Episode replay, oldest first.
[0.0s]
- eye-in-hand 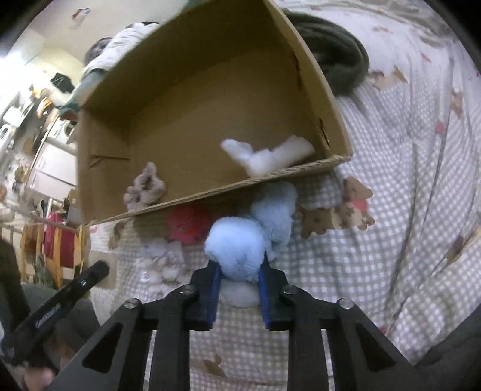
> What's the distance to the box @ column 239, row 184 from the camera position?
As far as I can tell, the box @ column 239, row 184 is 9.4 cm from the camera.
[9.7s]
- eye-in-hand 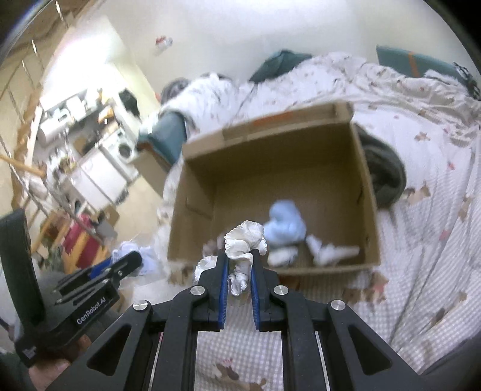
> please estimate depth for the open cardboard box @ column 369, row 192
Measured from the camera, the open cardboard box @ column 369, row 192 is 16.5 cm away.
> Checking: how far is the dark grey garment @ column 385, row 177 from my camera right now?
The camera is separated from the dark grey garment @ column 385, row 177 by 23.6 cm.
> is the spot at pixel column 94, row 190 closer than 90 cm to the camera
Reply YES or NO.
NO.
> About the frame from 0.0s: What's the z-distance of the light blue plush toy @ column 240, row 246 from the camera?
The image puts the light blue plush toy @ column 240, row 246 at a depth of 10.4 cm.
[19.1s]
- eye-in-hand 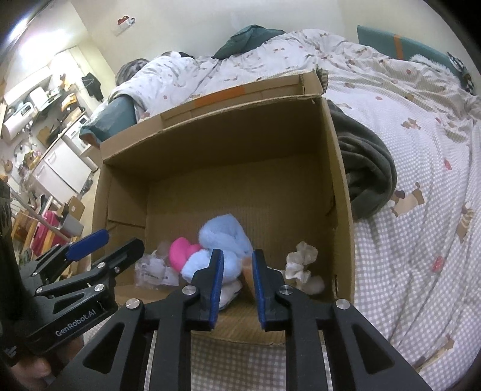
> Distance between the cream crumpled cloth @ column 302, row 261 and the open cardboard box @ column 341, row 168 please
In the real scene, the cream crumpled cloth @ column 302, row 261 and the open cardboard box @ column 341, row 168 are separated by 8.8 cm, point to point.
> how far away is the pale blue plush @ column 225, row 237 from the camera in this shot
Looking through the camera, the pale blue plush @ column 225, row 237 is about 17.7 cm away.
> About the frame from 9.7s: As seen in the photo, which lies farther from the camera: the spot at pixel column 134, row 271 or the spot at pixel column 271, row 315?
Looking at the spot at pixel column 134, row 271 and the spot at pixel column 271, row 315, the one further back is the spot at pixel column 134, row 271.
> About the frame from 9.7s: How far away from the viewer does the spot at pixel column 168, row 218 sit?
The spot at pixel column 168, row 218 appears at a camera distance of 48.4 cm.
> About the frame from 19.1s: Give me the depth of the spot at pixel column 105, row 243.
Looking through the camera, the spot at pixel column 105, row 243 is about 16.8 cm away.
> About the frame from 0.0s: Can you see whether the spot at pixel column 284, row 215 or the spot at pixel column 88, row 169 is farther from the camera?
Of the spot at pixel column 284, row 215 and the spot at pixel column 88, row 169, the one farther from the camera is the spot at pixel column 88, row 169.
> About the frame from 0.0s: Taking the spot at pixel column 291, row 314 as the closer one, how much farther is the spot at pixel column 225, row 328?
The range offset of the spot at pixel column 225, row 328 beyond the spot at pixel column 291, row 314 is 6.6 cm.
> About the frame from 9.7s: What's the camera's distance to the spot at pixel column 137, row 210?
The z-distance from the camera to the spot at pixel column 137, row 210 is 183.7 cm.
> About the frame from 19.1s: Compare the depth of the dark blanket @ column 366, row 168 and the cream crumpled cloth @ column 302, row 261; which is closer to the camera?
When the dark blanket @ column 366, row 168 and the cream crumpled cloth @ column 302, row 261 are compared by distance to the camera, the closer is the cream crumpled cloth.
